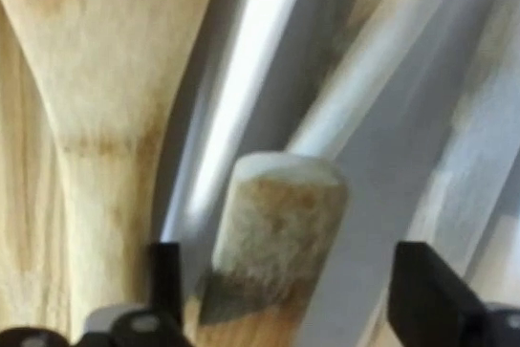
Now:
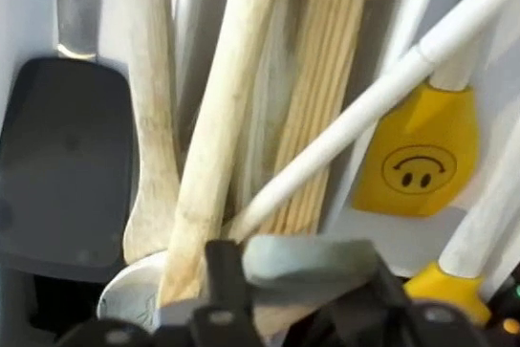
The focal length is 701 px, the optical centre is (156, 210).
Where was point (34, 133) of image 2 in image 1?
out of view
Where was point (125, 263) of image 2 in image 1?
out of view
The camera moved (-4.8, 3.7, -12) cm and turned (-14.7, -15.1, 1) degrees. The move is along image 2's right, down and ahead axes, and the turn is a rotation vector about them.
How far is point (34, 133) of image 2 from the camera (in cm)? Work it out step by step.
In image 1: out of view, so can't triangulate
Estimated depth ≈ 37.9 cm
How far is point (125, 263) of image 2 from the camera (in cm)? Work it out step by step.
In image 1: out of view, so can't triangulate
Estimated depth ≈ 39.0 cm
